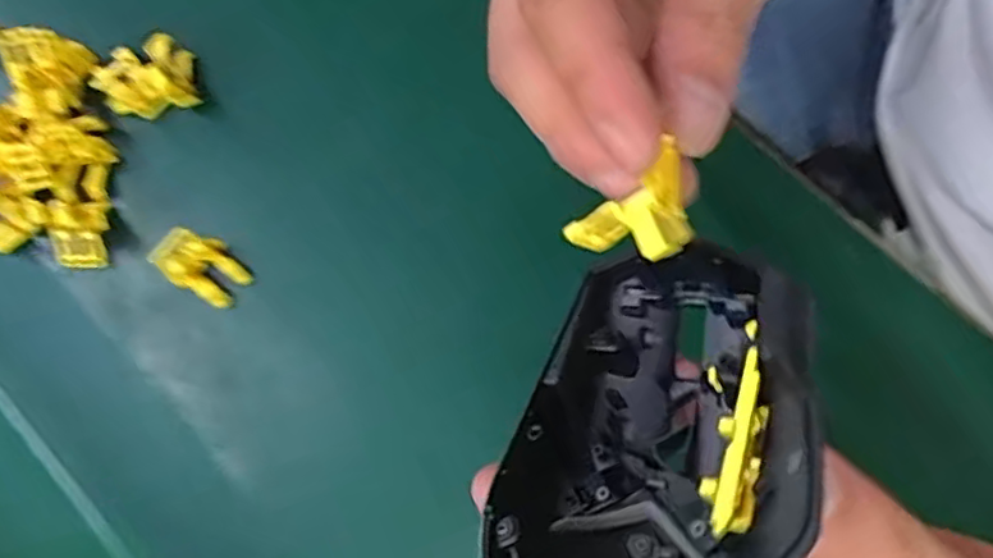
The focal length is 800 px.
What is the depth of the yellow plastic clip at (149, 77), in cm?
34.8
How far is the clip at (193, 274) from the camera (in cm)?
33.0
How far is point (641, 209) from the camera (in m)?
0.191
